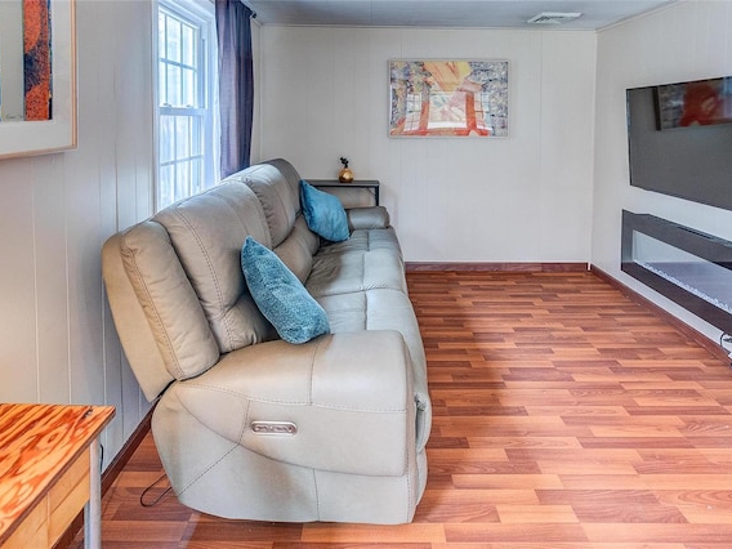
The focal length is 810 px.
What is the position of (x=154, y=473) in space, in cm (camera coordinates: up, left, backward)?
(-69, 73, -283)

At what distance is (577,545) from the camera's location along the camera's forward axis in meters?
2.35

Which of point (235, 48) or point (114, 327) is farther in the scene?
point (235, 48)

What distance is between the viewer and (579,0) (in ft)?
16.3

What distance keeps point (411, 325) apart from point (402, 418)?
2.70 feet

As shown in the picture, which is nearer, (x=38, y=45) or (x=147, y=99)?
(x=38, y=45)

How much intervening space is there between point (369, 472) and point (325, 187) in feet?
13.2

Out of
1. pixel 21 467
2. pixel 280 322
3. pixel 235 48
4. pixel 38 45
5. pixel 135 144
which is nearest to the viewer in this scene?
pixel 21 467

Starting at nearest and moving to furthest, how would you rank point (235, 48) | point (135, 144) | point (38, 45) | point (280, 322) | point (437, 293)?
1. point (38, 45)
2. point (280, 322)
3. point (135, 144)
4. point (235, 48)
5. point (437, 293)

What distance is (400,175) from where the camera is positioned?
6563 millimetres

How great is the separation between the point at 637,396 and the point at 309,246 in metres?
1.92

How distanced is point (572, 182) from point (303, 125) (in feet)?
7.30

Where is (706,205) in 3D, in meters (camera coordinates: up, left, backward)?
(0.36, -1.79, -4.26)

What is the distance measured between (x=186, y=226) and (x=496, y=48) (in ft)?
14.6

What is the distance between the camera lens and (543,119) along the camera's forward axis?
6508 mm

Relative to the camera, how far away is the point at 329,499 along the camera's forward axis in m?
2.41

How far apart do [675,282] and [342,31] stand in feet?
10.8

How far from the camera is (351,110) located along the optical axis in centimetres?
650

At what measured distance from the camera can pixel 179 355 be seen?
2.37m

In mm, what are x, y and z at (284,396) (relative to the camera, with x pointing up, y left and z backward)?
(-344, 231, -2304)

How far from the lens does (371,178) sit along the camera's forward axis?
6566mm

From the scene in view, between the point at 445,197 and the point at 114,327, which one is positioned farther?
the point at 445,197

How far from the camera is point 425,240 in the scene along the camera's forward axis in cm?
666
